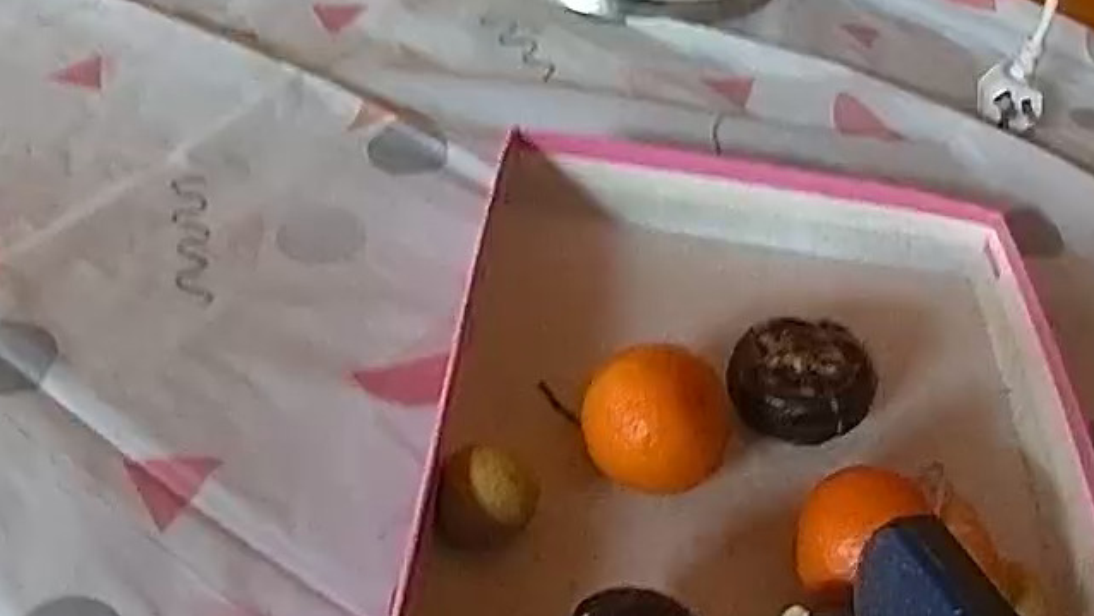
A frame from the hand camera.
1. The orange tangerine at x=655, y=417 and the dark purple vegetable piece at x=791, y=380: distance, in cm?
5.4cm
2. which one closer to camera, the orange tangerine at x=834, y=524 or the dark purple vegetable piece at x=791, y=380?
the orange tangerine
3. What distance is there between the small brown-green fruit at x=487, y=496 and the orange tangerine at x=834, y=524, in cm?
8.4cm
